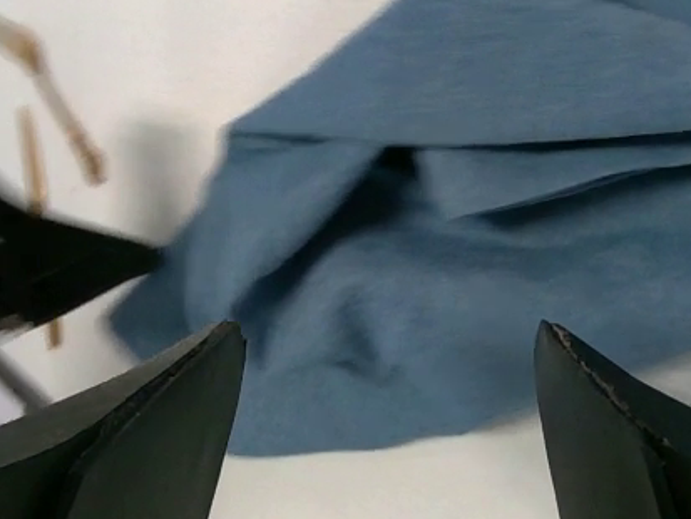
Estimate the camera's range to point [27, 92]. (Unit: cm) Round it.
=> 61 centimeters
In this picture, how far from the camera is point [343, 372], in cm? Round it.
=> 33 centimeters
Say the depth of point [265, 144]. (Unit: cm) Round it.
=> 28 centimeters
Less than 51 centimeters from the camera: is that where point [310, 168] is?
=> yes
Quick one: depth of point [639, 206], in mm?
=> 227 millimeters
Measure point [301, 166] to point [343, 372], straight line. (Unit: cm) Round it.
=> 11 centimeters
